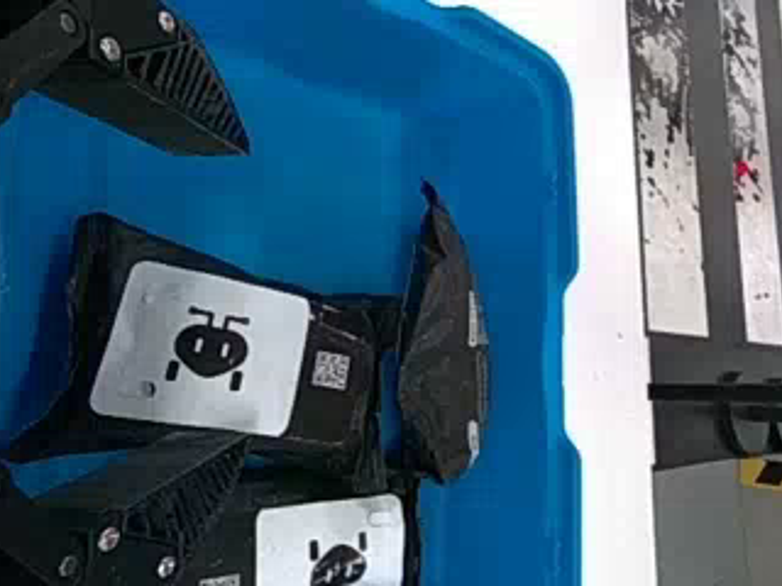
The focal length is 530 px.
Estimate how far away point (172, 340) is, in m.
0.18
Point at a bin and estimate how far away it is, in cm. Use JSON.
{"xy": [397, 94], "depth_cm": 28.7}
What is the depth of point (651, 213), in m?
1.86
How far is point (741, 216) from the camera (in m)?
2.31
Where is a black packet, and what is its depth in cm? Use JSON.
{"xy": [443, 377], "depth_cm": 23.1}
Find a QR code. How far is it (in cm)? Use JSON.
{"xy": [331, 362], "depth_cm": 21.7}
